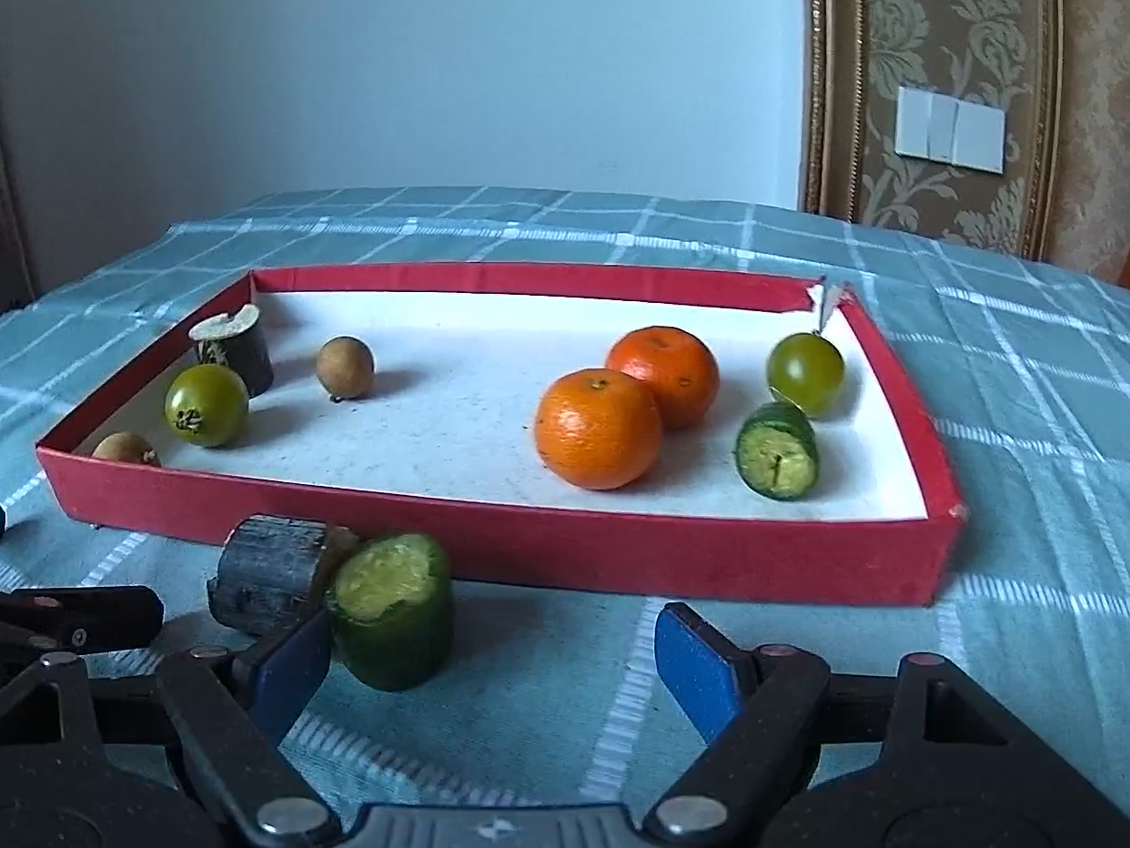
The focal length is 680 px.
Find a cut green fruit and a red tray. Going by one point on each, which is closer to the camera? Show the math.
Cut green fruit: pixel (391, 608), depth ≈ 15.7 cm
Red tray: pixel (437, 456), depth ≈ 25.4 cm
Compare the depths: 15.7 < 25.4
Answer: cut green fruit
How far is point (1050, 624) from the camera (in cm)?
15.8
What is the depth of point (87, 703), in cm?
7.1
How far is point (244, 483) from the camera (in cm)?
19.4
